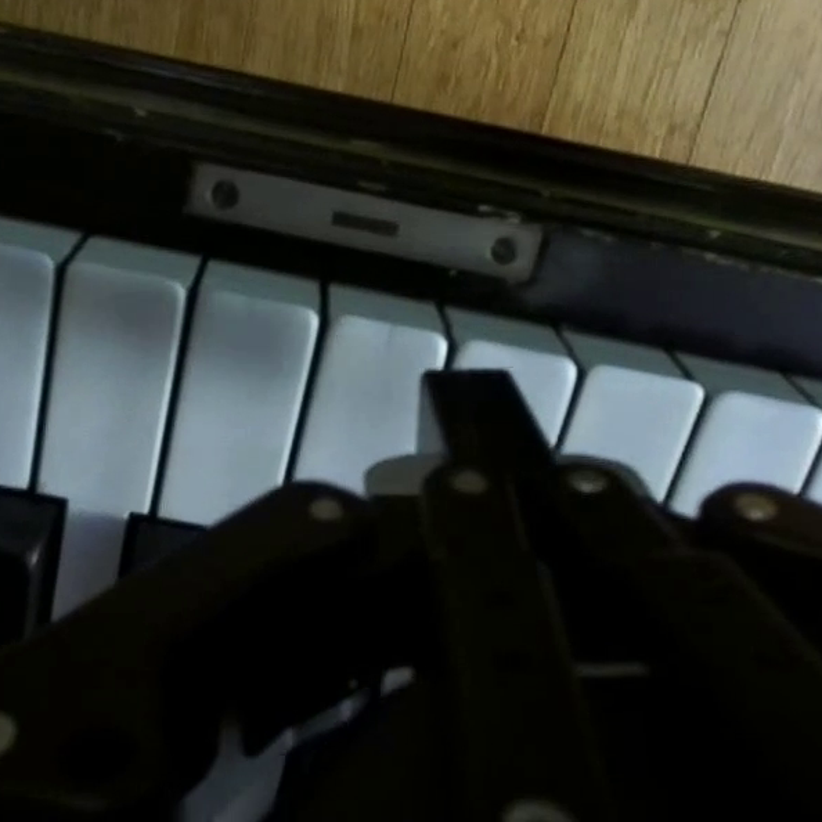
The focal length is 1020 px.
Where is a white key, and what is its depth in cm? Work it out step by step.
Pixel: (253, 321)
Endpoints: (180, 387), (300, 411)
Size in the image = sqrt((300 - 180)^2 + (411 - 387)^2) = 122 px
True size: about 2.2 cm
Distance = focal length * true size / size in the image = 1020 * 2.2 / 122 = 18.4 cm
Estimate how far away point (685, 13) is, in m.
0.853
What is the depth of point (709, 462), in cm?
18.8
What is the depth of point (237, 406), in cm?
18.6
